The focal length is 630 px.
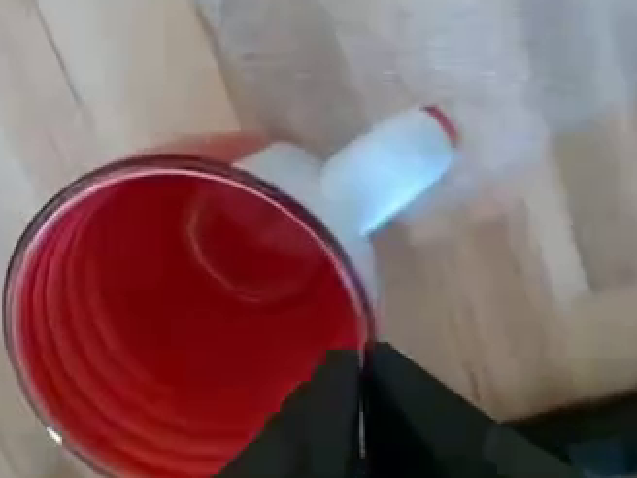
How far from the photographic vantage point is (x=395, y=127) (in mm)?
219

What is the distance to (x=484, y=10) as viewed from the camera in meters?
0.21

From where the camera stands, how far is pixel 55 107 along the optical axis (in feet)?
0.78

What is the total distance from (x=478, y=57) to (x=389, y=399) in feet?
0.55

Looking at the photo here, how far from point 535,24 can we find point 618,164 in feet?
0.19

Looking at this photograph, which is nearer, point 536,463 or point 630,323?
point 536,463

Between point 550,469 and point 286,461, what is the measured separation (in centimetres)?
2.7

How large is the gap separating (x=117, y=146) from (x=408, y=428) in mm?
195

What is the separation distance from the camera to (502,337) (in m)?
0.25

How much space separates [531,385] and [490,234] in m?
0.07

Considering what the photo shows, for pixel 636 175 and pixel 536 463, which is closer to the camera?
pixel 536 463

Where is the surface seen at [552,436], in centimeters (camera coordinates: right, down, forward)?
(9.2, 7.8, 24.6)

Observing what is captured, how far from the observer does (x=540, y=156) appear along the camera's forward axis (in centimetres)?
22.6

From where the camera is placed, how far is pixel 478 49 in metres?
0.22

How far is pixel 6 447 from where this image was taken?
0.28 metres

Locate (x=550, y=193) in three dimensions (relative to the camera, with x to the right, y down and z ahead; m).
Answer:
(0.084, -0.016, 0.229)

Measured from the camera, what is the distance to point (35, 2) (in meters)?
0.23

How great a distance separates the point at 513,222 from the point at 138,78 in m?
0.15

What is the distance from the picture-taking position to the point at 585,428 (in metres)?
0.24

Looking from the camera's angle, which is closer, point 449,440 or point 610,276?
point 449,440

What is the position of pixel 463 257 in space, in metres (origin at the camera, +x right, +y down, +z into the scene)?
(0.054, 0.007, 0.238)
